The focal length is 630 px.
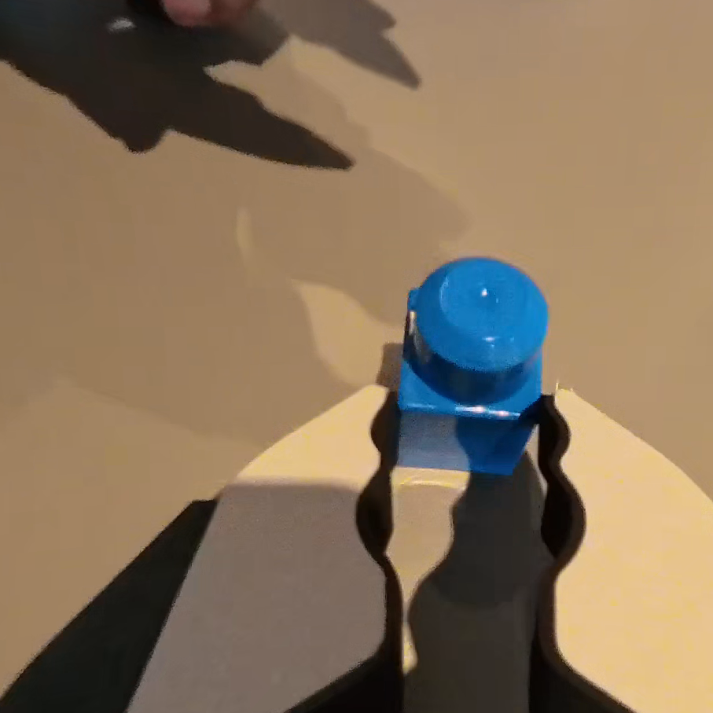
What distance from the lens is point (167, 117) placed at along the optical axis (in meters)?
0.23

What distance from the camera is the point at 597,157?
0.22m

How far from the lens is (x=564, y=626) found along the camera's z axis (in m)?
0.07

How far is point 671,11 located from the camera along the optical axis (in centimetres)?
25.4

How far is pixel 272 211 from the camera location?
210 mm

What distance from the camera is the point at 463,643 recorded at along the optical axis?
0.14 m

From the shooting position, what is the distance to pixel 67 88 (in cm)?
23.6

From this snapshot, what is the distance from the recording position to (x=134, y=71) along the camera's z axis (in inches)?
9.42
